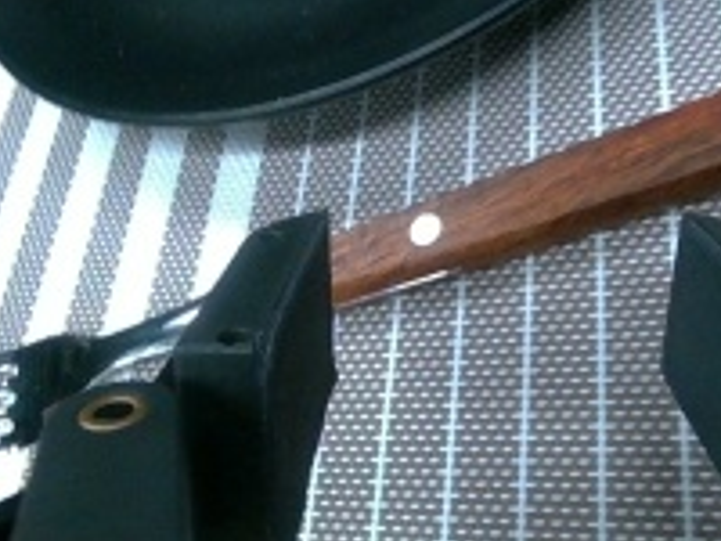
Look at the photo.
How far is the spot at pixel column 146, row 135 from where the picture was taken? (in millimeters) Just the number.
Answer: 200
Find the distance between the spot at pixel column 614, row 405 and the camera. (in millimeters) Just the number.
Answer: 126
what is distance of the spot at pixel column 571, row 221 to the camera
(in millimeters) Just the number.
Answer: 134
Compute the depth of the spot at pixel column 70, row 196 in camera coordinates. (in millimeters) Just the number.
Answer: 203
